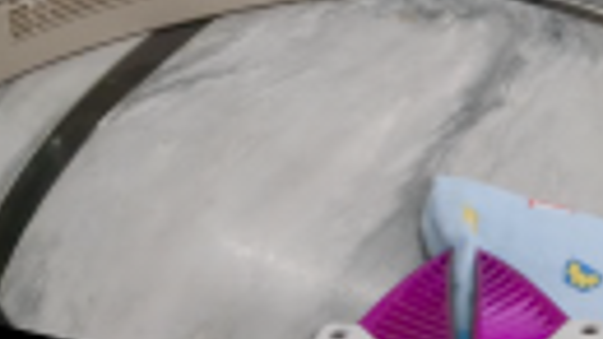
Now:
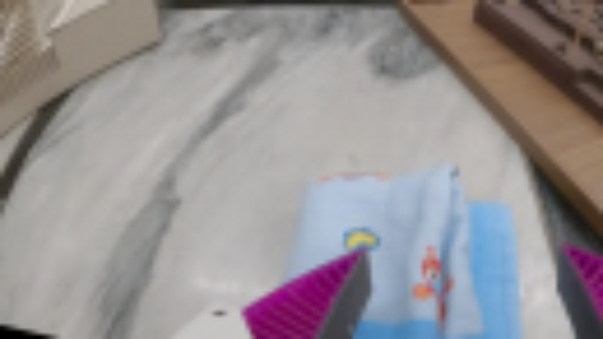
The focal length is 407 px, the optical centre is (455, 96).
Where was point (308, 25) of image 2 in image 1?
[536, 24]
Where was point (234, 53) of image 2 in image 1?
[461, 33]
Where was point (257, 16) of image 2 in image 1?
out of view
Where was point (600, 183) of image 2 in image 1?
out of view
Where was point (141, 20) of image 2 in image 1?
out of view
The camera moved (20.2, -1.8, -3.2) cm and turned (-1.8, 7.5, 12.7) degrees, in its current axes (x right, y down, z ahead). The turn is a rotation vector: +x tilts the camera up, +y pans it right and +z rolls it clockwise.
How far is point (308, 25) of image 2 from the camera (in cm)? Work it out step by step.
In image 1: (536, 24)
Lens distortion: too large to triangulate
Depth ≈ 50.1 cm
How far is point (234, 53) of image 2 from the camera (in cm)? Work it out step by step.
In image 1: (461, 33)
Lens distortion: too large to triangulate
Depth ≈ 43.1 cm
